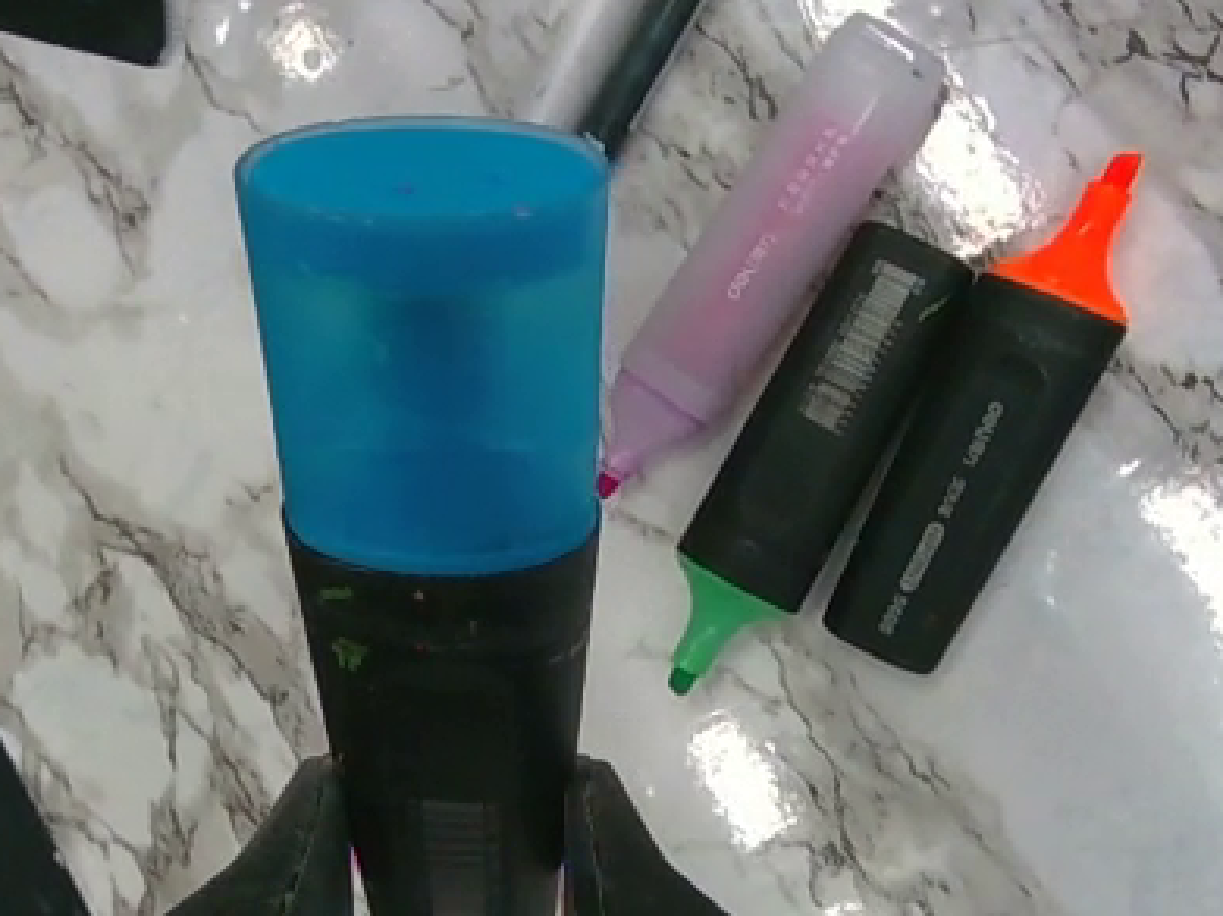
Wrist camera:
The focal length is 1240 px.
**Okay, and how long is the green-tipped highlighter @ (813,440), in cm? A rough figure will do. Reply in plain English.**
That's around 10 cm.

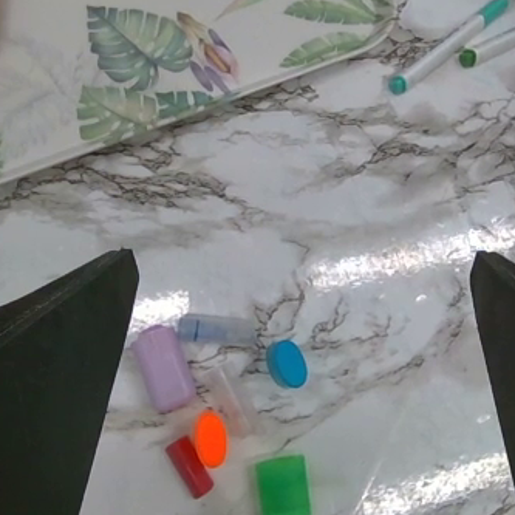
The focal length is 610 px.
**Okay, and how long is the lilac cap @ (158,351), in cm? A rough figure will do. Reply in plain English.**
That's around 4 cm.

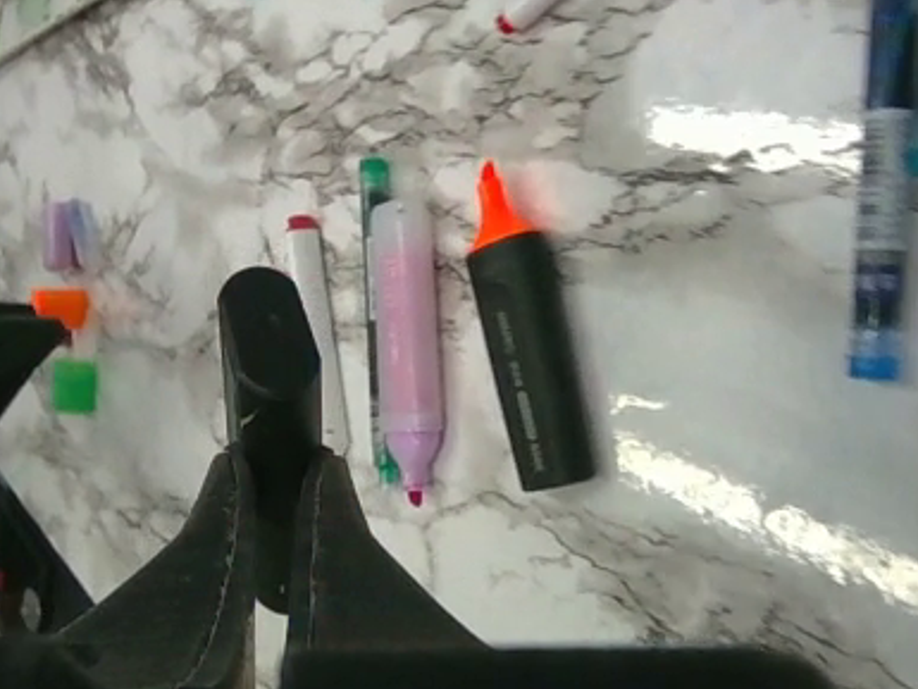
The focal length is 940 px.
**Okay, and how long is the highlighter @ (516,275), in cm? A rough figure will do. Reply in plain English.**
That's around 10 cm.

